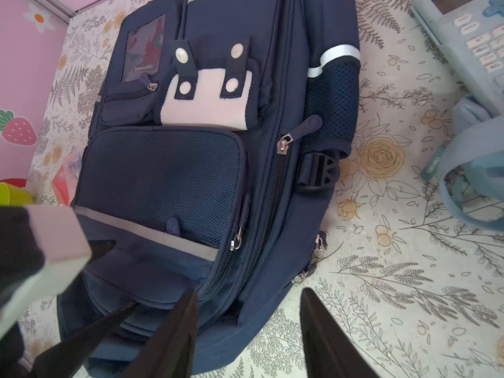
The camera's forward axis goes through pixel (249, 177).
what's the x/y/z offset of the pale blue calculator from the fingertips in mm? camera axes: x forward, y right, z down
(73, 191, -155)
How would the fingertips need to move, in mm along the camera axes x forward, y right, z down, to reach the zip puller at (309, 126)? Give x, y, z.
(93, 53, -90)
